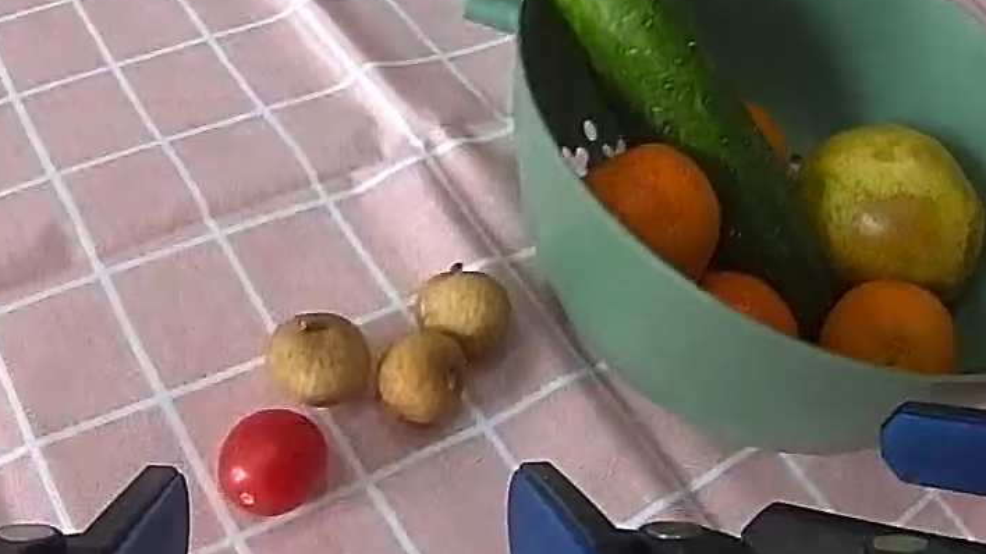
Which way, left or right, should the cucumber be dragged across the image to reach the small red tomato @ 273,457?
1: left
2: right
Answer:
1: left
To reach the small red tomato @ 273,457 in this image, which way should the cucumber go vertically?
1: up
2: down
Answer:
2: down
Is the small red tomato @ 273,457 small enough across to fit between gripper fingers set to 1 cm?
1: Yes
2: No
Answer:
2: No
